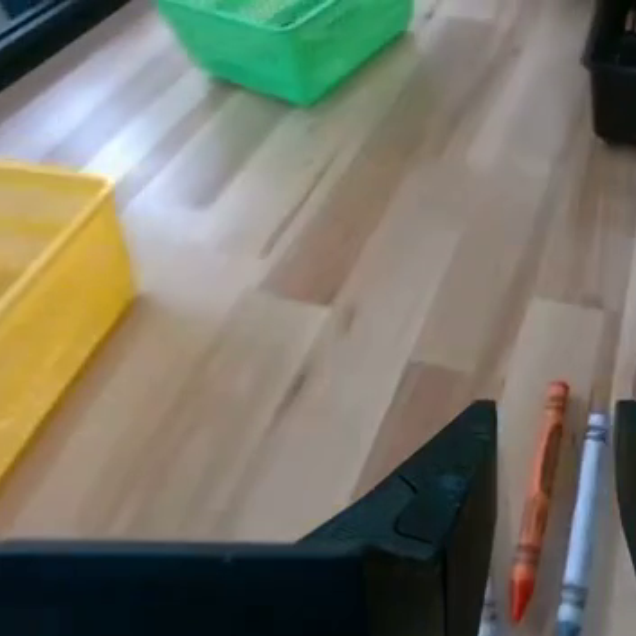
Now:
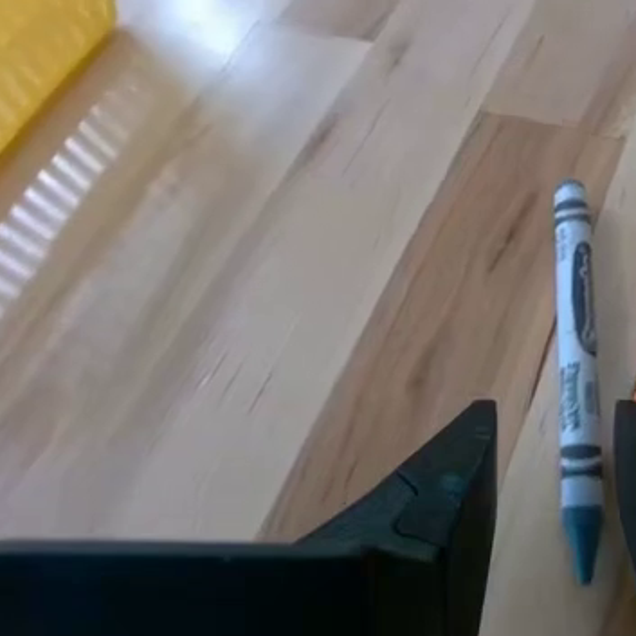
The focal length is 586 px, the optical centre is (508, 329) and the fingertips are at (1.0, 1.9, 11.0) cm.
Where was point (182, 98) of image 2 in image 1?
[193, 354]
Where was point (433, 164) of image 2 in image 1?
[377, 404]
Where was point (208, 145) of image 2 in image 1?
[216, 390]
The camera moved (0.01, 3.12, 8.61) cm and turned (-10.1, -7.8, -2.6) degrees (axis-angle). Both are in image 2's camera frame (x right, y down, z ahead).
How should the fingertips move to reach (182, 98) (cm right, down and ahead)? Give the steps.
Match in image 1: (193, 354)
Lens distortion: small
With the camera's turn undone = (193, 354) rotated by (10.1, 7.8, 2.6) degrees = (289, 240)
Disparity in y = 240 − 98 = 142 px
Pixels from centre = 240 − 329 = -89 px
Depth = (focal length × move down − pixels from centre × move ahead) ÷ disparity = (586 × 3.12 − (-89) × 8.61) ÷ 142 = (1828.32 − (-766.29)) ÷ 142 = 2594.61 ÷ 142 = 18.3 cm
Right of the camera = (x − centre x) × depth ÷ focal length = (182 − 508) × 18.3 ÷ 586 = -10.2 cm
Down from the camera = (y − centre y) × depth ÷ focal length = (98 − 329) × 18.3 ÷ 586 = -7.2 cm
Offset = (right, down, depth) − fingertips = (-10.2, -7.2, 18.3) − (1.0, 1.9, 11.0) = (-11.2, -9.1, 7.3) cm
Between the fingers? no
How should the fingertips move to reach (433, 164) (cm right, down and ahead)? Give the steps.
Match in image 1: (377, 404)
Lens distortion: small
With the camera's turn undone = (377, 404) rotated by (10.1, 7.8, 2.6) degrees = (459, 296)
Disparity in y = 296 − 164 = 132 px
Pixels from centre = 296 − 329 = -33 px
Depth = (focal length × move down − pixels from centre × move ahead) ÷ disparity = (586 × 3.12 − (-33) × 8.61) ÷ 132 = (1828.32 − (-284.13)) ÷ 132 = 2112.45 ÷ 132 = 16.0 cm
Right of the camera = (x − centre x) × depth ÷ focal length = (433 − 508) × 16.0 ÷ 586 = -2.0 cm
Down from the camera = (y − centre y) × depth ÷ focal length = (164 − 329) × 16.0 ÷ 586 = -4.5 cm
Offset = (right, down, depth) − fingertips = (-2.0, -4.5, 16.0) − (1.0, 1.9, 11.0) = (-3.0, -6.4, 5.0) cm
Between the fingers? no
